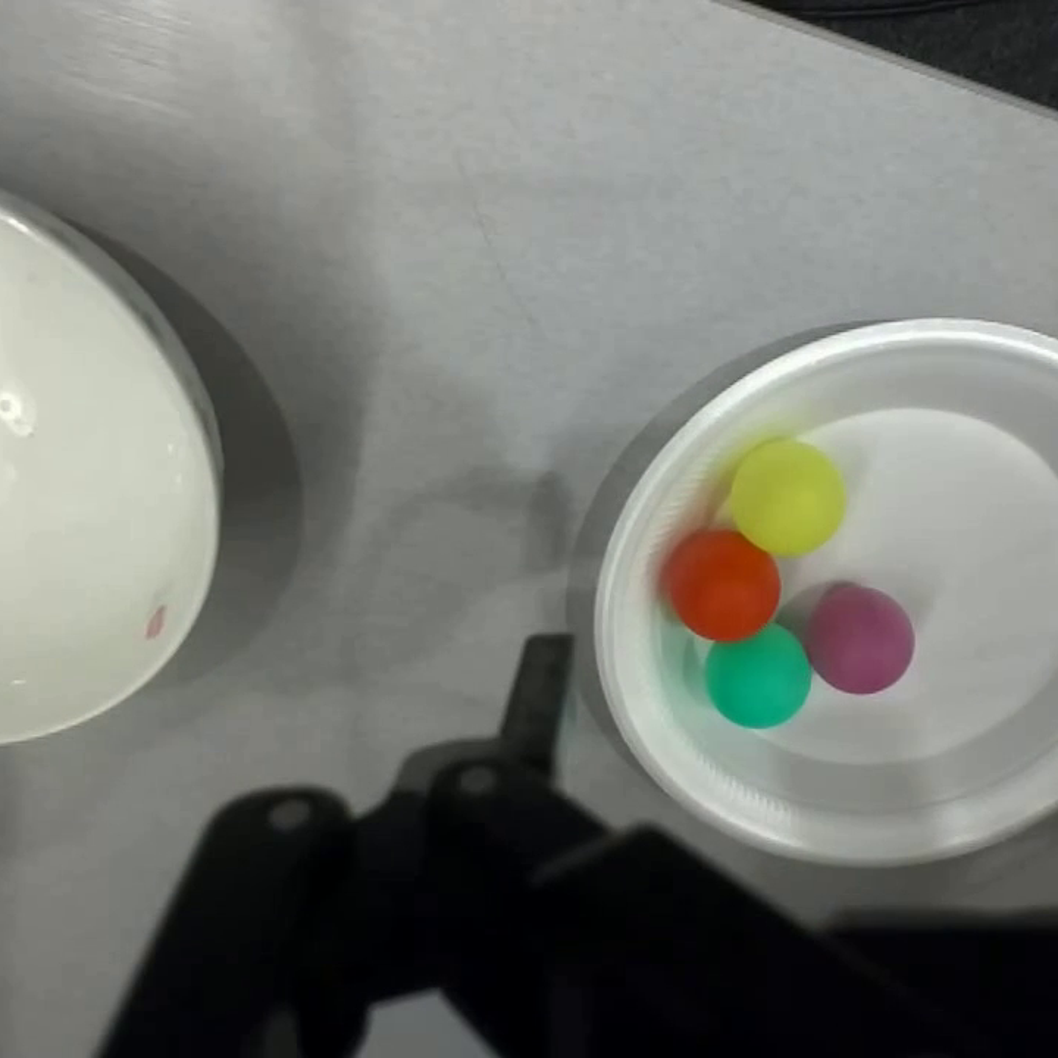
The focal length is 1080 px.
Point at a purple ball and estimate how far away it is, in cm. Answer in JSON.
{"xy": [861, 641], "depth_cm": 38.5}
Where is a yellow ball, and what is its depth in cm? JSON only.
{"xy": [789, 490], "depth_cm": 37.2}
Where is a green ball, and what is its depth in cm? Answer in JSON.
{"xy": [757, 673], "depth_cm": 38.7}
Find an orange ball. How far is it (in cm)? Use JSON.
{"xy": [717, 570], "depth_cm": 37.4}
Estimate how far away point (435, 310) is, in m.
0.36
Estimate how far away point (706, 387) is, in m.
0.38
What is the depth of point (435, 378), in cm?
37.0
